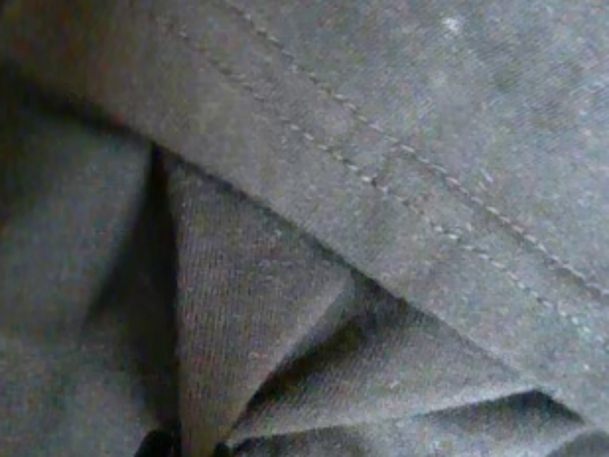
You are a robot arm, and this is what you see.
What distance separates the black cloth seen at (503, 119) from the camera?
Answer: 10.7 cm
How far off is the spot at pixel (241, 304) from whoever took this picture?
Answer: 10.1 cm
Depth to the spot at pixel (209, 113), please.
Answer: 9.3 cm
